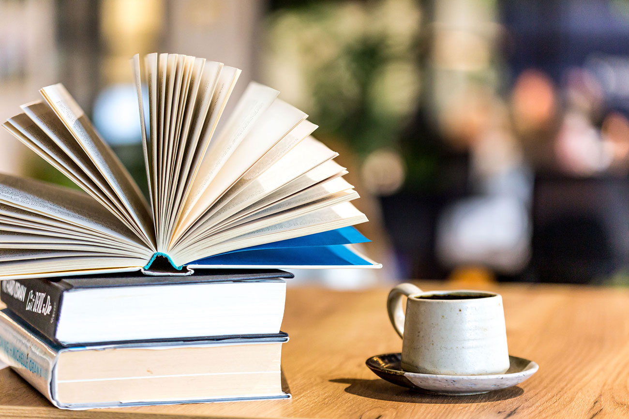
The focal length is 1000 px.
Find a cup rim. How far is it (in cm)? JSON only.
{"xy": [455, 292], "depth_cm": 75.1}
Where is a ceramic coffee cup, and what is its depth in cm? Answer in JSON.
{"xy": [450, 331], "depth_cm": 70.1}
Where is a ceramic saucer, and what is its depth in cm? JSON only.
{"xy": [450, 382], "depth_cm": 69.0}
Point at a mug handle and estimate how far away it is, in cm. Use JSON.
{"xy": [397, 304], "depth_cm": 78.1}
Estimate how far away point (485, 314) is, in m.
0.71
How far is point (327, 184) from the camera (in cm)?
75.2
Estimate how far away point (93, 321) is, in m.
0.68
